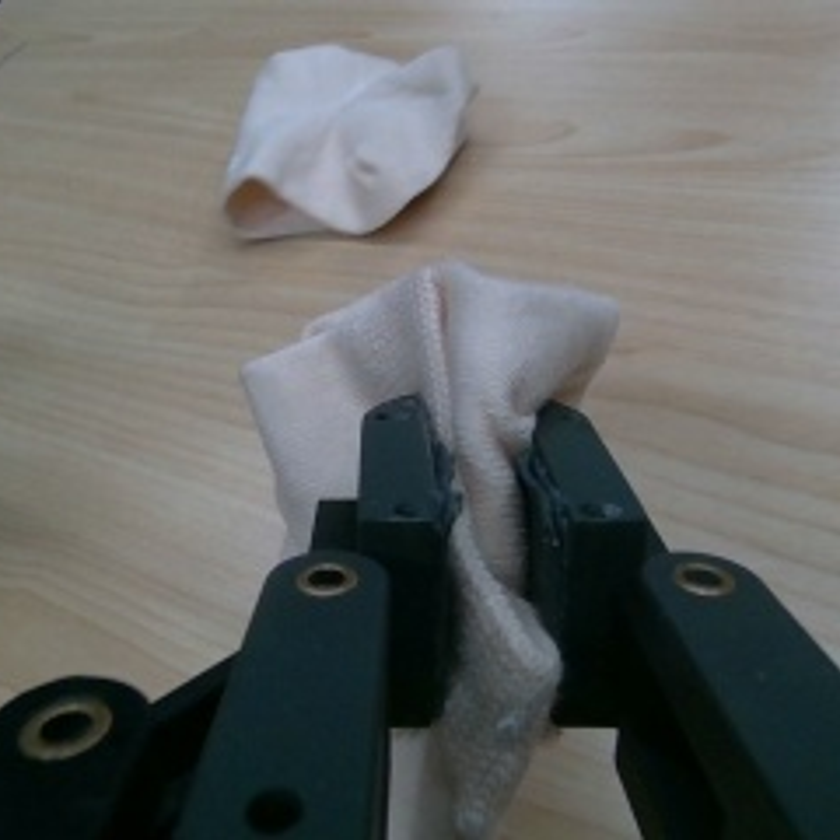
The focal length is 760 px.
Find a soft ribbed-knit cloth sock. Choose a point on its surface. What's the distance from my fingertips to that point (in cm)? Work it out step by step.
Where the fingertips would meet: pixel (468, 463), depth ≈ 11.2 cm
Soft ribbed-knit cloth sock: pixel (351, 141), depth ≈ 25.6 cm
Forward = object depth - fingertip depth = 25.6 - 11.2 = 14.4 cm
Right of the fingertips ≈ -2.8 cm
Down from the fingertips ≈ -10.0 cm
Distance = sqrt(forward^2 + right^2 + down^2) = sqrt(14.4^2 + (-2.8)^2 + (-10.0)^2) = 17.8 cm
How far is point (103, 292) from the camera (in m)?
0.272
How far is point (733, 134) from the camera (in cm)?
24.3
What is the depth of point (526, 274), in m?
0.227
